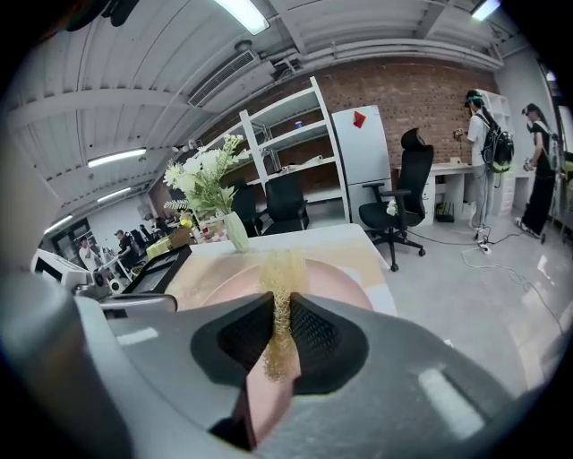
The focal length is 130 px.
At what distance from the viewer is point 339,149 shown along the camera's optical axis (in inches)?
52.79

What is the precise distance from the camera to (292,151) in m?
2.028

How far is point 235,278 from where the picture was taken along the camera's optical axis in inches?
9.47

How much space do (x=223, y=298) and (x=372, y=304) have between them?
0.228 meters

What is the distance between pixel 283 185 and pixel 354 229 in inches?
52.59

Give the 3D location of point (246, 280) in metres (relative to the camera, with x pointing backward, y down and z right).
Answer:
(-0.245, 0.106, -0.070)

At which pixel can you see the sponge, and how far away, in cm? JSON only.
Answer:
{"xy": [285, 270], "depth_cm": 11.0}

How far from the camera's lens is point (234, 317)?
6.1 centimetres

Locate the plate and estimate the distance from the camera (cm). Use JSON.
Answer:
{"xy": [336, 281], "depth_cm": 18.8}

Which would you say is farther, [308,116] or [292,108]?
[308,116]

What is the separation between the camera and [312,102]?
4.635 feet

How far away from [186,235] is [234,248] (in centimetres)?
79.1

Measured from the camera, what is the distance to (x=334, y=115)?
118.4 centimetres

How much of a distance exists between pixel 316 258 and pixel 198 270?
1.180 ft

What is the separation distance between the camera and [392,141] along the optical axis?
147.2cm

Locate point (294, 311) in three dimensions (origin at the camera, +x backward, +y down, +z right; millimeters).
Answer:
(-95, 67, 9)

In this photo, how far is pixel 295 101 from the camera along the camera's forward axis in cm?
130.8

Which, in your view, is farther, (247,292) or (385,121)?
(385,121)

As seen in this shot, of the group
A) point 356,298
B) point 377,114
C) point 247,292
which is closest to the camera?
point 356,298
